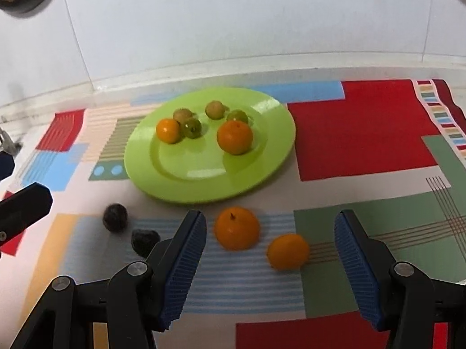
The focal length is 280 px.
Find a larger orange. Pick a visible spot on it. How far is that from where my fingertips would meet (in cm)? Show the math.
Where the fingertips would meet: at (273, 217), depth ≈ 12.9 cm
Larger orange: at (237, 228), depth ≈ 21.9 cm
Forward = object depth - fingertip depth = 21.9 - 12.9 = 9.0 cm
Right of the fingertips ≈ -2.8 cm
Down from the fingertips ≈ 3.6 cm
Total distance = sqrt(forward^2 + right^2 + down^2) = sqrt(9.0^2 + (-2.8)^2 + 3.6^2) = 10.1 cm
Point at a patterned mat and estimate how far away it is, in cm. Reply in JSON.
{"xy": [365, 129], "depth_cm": 35.4}
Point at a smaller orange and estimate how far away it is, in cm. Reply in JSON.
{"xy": [288, 251], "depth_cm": 20.6}
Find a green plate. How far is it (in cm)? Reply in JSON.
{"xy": [271, 165], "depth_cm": 29.1}
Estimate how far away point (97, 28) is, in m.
0.351
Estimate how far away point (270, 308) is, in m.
0.191
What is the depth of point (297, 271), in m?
0.216
